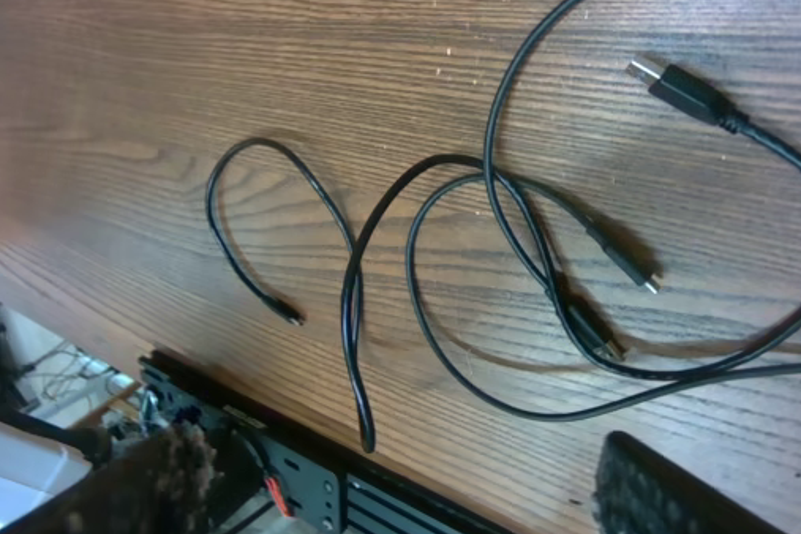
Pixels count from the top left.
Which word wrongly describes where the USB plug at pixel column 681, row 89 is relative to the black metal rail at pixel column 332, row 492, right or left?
Left
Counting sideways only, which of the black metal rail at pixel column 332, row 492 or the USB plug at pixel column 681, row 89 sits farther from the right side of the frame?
The black metal rail
